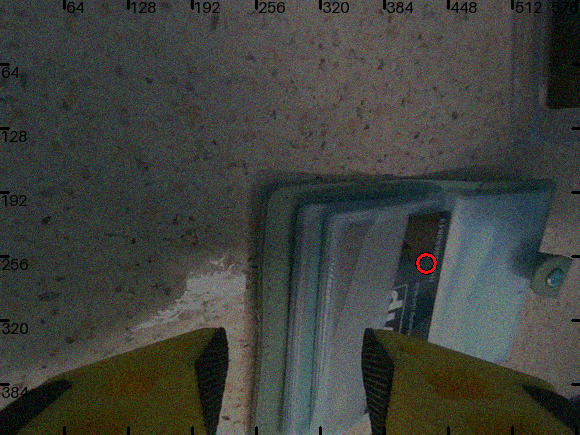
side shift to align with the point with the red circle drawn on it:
right 5.2 centimetres
